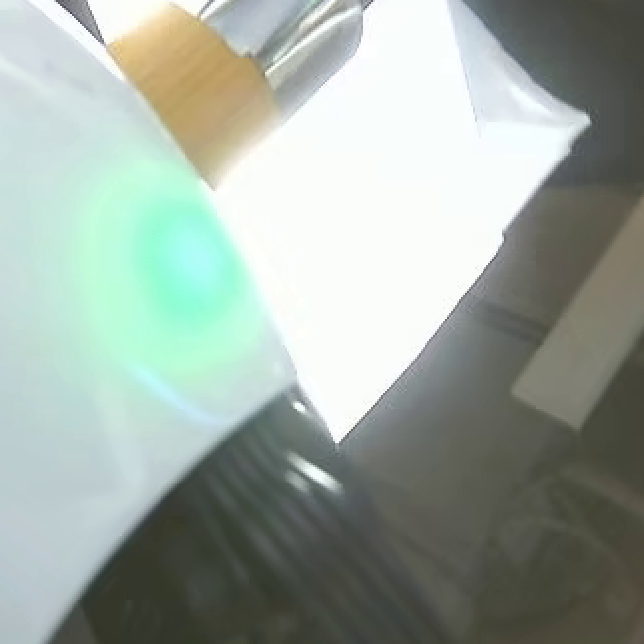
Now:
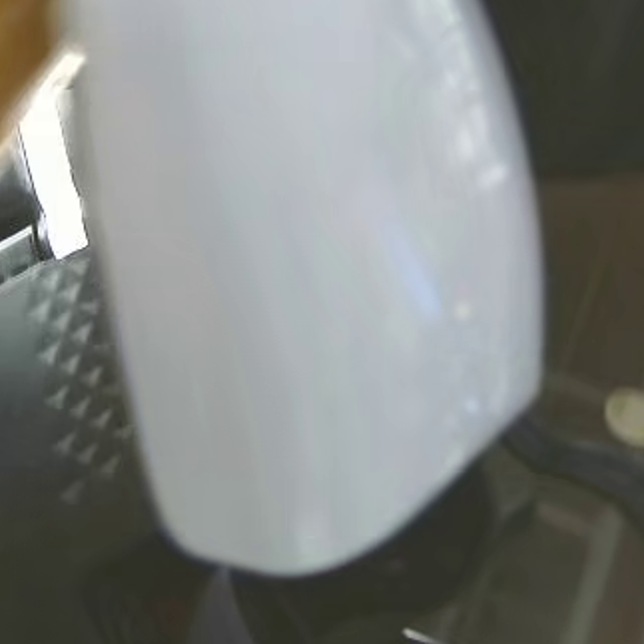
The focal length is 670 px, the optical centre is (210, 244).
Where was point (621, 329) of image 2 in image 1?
out of view
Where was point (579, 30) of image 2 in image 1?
out of view
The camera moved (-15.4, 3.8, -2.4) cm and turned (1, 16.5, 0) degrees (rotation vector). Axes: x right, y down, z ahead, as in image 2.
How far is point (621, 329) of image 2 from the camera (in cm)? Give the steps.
In image 1: out of view, so can't triangulate
Depth by eye ≈ 215.1 cm
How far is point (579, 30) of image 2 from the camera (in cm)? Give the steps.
In image 1: out of view, so can't triangulate
Depth by eye ≈ 81.7 cm
